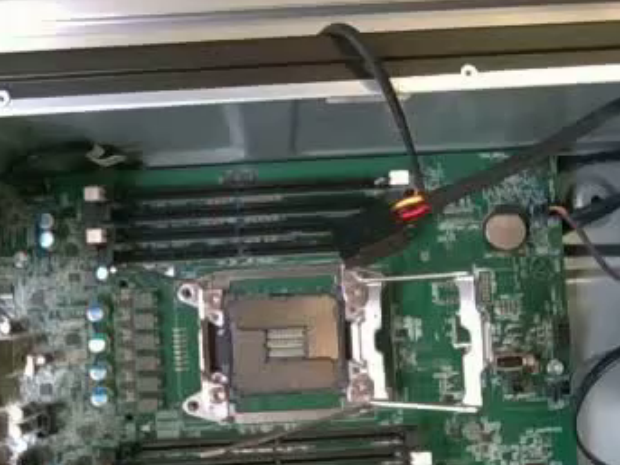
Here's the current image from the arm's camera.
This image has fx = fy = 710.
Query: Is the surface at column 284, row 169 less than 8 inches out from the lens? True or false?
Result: False
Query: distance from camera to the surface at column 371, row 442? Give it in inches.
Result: 13.7 inches
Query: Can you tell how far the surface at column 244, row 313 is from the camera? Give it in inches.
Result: 14.0 inches
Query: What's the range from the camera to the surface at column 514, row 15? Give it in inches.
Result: 15.6 inches
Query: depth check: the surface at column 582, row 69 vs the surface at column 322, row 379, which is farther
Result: The surface at column 322, row 379
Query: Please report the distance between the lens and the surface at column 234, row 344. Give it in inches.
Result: 13.9 inches
